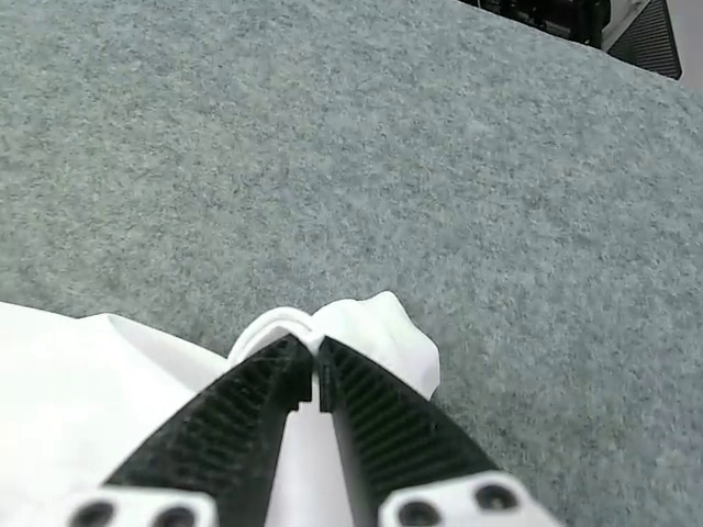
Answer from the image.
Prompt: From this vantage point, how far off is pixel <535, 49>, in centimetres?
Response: Approx. 29.9 centimetres.

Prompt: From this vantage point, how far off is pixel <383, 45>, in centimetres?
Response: Approx. 28.8 centimetres.

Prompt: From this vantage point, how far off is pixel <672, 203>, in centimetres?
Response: Approx. 26.3 centimetres.

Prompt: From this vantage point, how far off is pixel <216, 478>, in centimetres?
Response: Approx. 8.2 centimetres.

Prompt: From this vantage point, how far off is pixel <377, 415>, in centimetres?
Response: Approx. 10.2 centimetres.

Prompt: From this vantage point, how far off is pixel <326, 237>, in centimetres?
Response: Approx. 23.5 centimetres.

